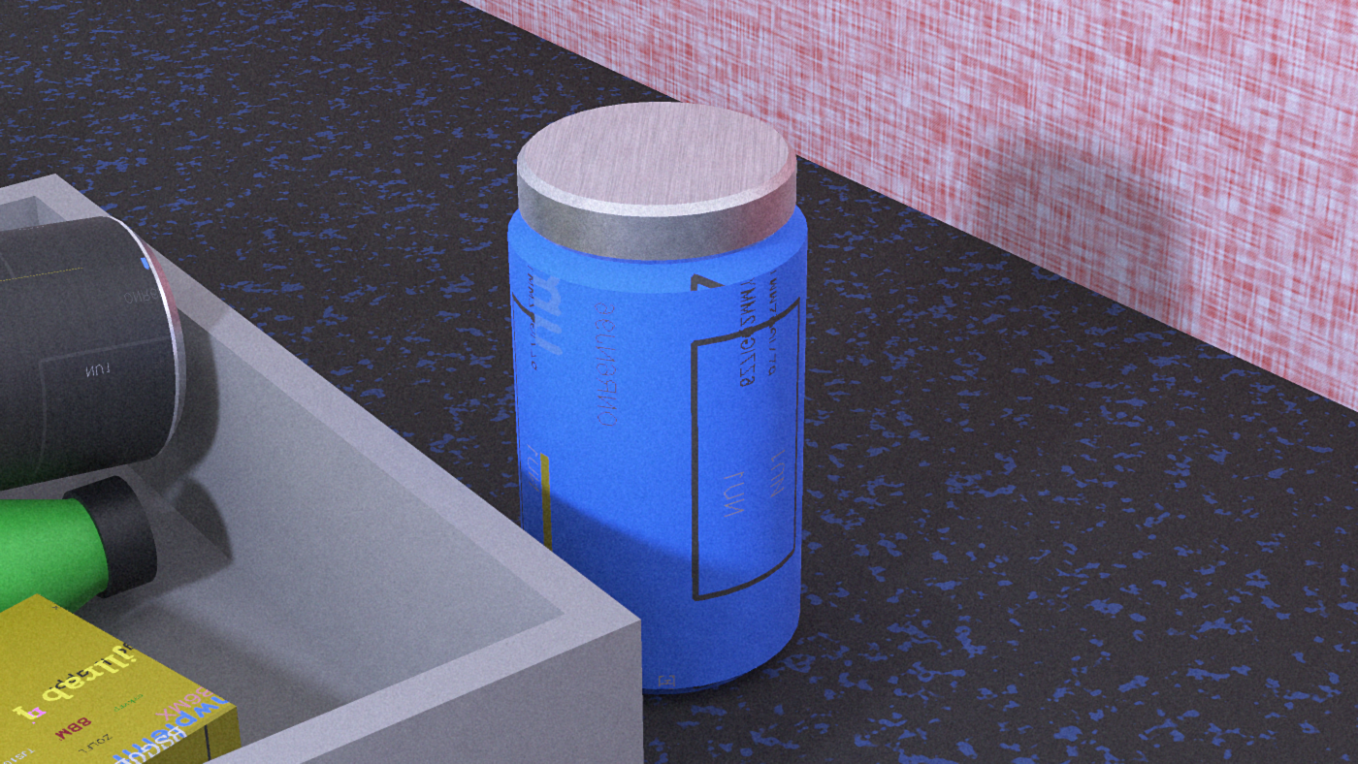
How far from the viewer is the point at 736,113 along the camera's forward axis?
597mm

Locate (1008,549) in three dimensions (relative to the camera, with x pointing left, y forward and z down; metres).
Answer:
(-0.092, 0.675, 0.047)

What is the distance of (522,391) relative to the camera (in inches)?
23.32

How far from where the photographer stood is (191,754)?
0.55m

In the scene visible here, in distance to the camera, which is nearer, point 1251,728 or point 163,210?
point 1251,728

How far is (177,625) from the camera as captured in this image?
63.9 cm

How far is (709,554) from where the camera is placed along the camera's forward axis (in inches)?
23.26

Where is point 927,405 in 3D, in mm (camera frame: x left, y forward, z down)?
(-77, 748, 7)

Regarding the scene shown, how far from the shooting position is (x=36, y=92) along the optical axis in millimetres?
986

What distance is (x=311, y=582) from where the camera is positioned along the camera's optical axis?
62.5 cm

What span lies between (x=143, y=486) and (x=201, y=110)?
0.30 metres

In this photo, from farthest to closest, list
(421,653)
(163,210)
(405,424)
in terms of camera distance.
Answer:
(163,210) > (405,424) > (421,653)

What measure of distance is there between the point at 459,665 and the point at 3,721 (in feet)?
0.41

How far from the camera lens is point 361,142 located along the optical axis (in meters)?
0.94

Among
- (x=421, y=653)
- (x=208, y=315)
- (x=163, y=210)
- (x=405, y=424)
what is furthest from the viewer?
(x=163, y=210)

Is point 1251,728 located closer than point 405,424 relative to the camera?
Yes

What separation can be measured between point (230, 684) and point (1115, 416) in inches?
11.30

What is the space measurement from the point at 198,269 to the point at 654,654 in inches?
12.02

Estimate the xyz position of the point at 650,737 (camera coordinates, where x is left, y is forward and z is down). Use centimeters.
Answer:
(0.7, 60.0, 8.9)

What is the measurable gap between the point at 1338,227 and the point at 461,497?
31.0 centimetres

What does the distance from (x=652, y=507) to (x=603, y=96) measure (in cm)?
42.3

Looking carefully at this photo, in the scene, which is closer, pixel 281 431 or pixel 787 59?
pixel 281 431

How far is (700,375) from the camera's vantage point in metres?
0.57
